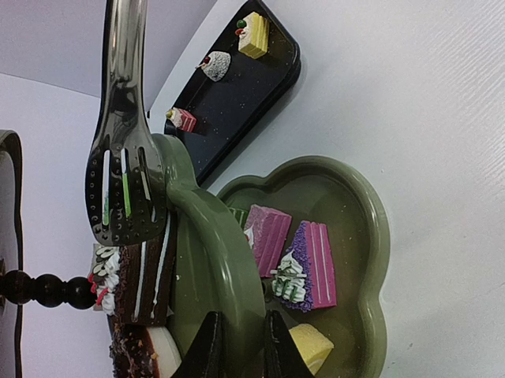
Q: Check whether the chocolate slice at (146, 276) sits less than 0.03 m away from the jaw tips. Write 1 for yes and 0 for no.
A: 0
